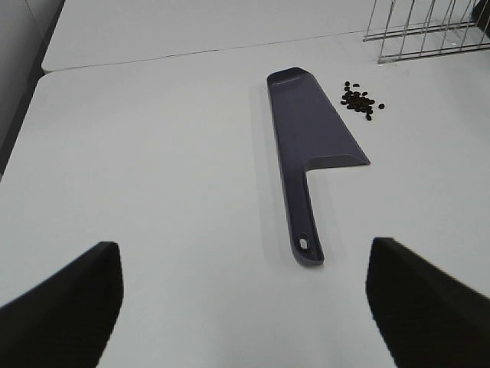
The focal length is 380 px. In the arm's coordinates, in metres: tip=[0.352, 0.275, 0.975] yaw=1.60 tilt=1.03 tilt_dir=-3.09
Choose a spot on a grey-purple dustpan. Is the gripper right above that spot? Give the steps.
Grey-purple dustpan: at (306, 146)
Where the gripper would land: below the picture
Gap right in the picture ≈ 0.081 m
Gap up in the picture ≈ 0.283 m
Picture right, in the arm's axes = (cos(yaw), sin(yaw)) = (cos(1.60), sin(1.60)) = (-0.029, 1.000)
Picture up, in the arm's axes = (-sin(yaw), cos(yaw)) = (-1.000, -0.029)
Move = gap right × picture right + gap up × picture up = 0.081 × (-0.029, 1.000) + 0.283 × (-1.000, -0.029) = (-0.285, 0.073) m
Goal = tip + move = (0.352, 0.275) + (-0.285, 0.073) = (0.067, 0.348) m
Length of the move = √((-0.285)² + 0.073²) = 0.294 m
Lined up (within 0.02 m)? 0.294 ≥ 0.02, so no
